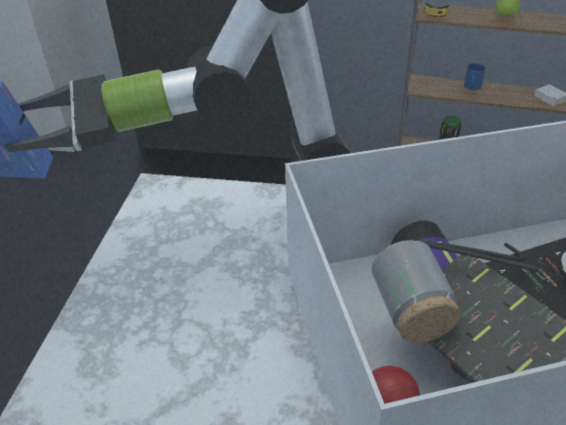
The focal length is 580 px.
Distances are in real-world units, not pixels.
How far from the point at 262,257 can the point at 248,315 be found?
12.6 cm

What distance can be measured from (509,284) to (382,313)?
203 mm

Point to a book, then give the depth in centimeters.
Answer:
(501, 326), 73.9 centimeters

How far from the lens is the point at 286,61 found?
0.809 meters

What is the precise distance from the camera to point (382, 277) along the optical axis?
2.492 feet

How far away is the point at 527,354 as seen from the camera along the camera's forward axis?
0.702 metres

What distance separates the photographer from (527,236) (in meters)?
1.020

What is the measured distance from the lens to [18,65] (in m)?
2.200

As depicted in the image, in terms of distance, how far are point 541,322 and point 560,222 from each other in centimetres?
38.6

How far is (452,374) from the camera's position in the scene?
81.3 centimetres

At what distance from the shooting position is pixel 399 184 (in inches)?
35.67

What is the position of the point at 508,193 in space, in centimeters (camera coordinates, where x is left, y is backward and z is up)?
(-38.0, -97.4, 3.2)

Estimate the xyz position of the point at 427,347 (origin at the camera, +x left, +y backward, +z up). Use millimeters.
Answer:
(-211, -849, -197)

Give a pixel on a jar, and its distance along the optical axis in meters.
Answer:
(415, 291), 0.712 meters

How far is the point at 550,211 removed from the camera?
1028mm
